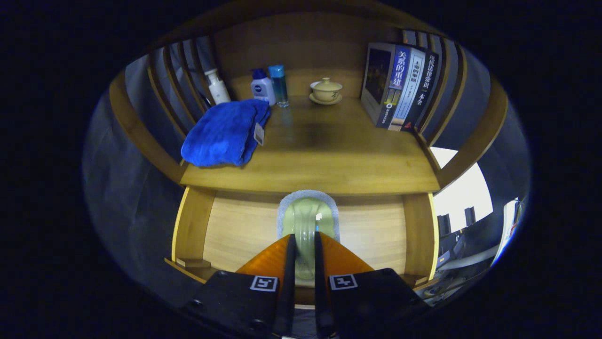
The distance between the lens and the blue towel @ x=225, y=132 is 0.26 m.
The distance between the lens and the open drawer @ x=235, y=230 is 0.33 m.
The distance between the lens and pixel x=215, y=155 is 0.25 m.
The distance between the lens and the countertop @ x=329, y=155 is 0.29 m.
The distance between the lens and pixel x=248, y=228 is 0.34 m.
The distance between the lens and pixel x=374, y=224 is 0.33 m.
